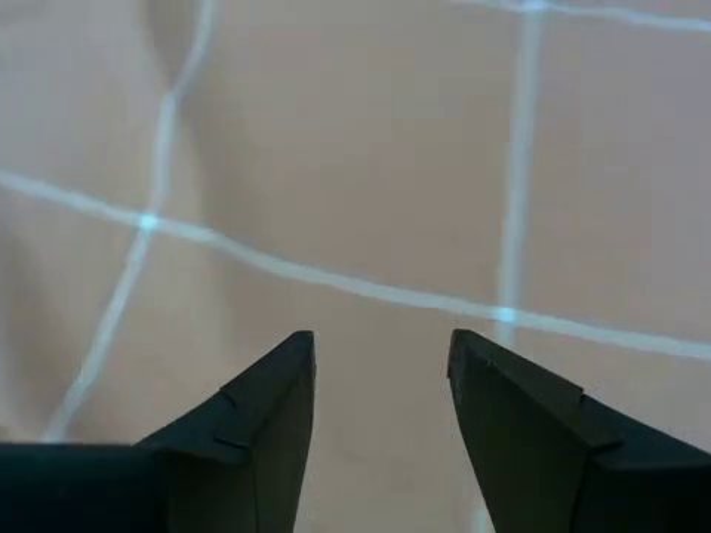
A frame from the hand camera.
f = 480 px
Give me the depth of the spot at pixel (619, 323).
The z-distance from the camera to the spot at pixel (619, 323) is 223 millimetres.
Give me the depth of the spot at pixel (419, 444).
The z-distance from the camera to the spot at pixel (419, 444) is 203 millimetres.
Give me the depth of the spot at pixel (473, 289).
The z-distance from the camera to the spot at pixel (473, 289) is 227 millimetres.
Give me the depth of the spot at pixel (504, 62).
The z-distance from the camera to the spot at pixel (504, 62) is 272 millimetres.
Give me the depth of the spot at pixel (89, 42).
The z-distance from the camera to the spot at pixel (89, 42) is 277 millimetres.
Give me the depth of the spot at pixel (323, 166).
The z-distance from the camera to the spot at pixel (323, 166) is 248 millimetres.
